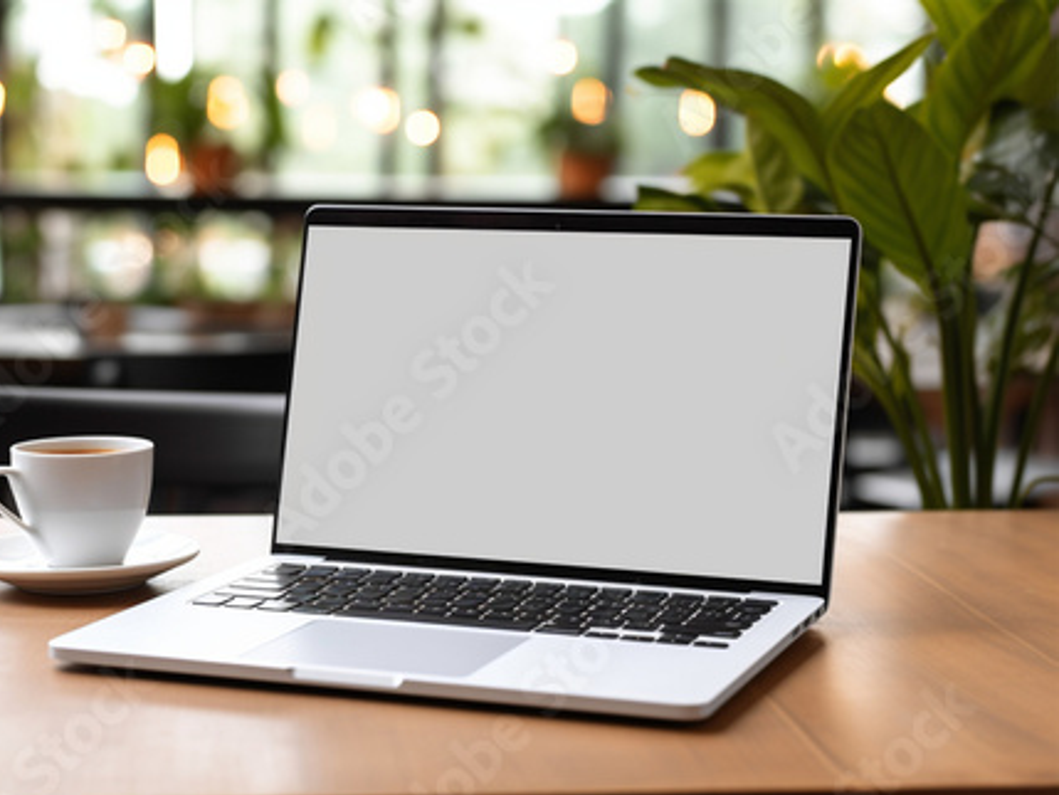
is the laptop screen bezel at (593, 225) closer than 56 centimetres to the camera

No

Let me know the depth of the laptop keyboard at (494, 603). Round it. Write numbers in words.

One hundred twenty-three centimetres

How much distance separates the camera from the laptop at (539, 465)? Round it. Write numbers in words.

One hundred thirty-two centimetres

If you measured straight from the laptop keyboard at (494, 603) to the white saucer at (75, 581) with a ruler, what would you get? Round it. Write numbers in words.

Twenty-three centimetres

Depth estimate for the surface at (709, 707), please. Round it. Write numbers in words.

One hundred six centimetres

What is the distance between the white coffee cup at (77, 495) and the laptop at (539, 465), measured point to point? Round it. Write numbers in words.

Twenty-five centimetres

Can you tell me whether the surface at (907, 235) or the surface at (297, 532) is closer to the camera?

The surface at (297, 532)

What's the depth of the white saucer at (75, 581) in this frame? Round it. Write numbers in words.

One hundred twenty-eight centimetres

